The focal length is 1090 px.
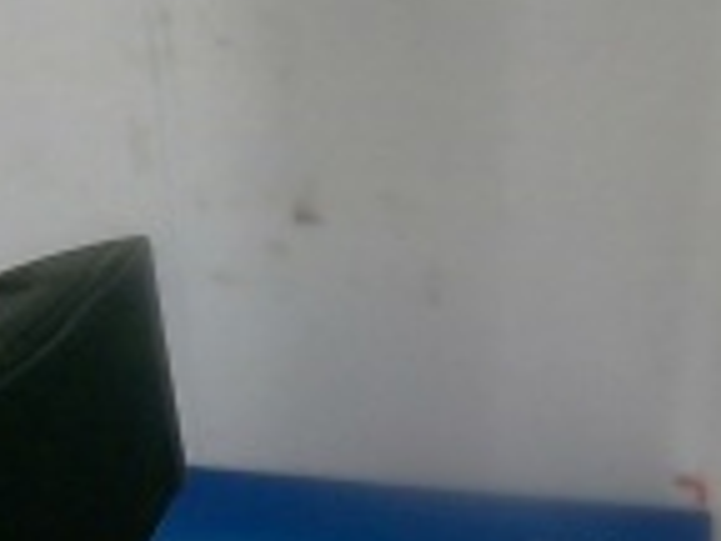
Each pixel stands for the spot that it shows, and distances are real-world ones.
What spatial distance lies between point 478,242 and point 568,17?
0.07 m

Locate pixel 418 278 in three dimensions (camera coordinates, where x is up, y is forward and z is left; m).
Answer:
(-0.002, 0.312, -0.017)

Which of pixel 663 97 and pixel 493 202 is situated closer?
pixel 663 97

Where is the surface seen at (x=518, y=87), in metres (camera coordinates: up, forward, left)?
(0.048, 0.285, -0.042)

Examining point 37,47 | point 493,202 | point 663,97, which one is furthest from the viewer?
point 37,47

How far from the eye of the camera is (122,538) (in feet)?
0.30

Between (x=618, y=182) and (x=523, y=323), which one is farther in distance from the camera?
(x=523, y=323)

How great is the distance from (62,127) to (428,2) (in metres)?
0.11

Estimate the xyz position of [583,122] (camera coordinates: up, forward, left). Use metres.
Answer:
(0.039, 0.282, -0.059)

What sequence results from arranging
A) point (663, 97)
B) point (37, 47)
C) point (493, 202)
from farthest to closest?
point (37, 47), point (493, 202), point (663, 97)

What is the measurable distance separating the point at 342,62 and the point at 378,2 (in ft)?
0.06

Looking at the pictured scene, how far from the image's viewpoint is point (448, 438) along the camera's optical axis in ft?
1.07

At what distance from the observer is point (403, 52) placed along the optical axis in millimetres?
292

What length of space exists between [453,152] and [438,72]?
0.02 meters

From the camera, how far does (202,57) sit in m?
0.31

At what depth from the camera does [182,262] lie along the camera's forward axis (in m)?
0.33

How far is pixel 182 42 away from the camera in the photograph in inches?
12.22

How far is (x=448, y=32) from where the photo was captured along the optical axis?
28.6 centimetres

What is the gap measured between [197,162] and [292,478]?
100 mm

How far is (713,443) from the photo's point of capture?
0.30 metres

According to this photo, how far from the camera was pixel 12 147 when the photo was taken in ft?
1.11

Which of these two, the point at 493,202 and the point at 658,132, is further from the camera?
the point at 493,202

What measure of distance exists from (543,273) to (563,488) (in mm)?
68
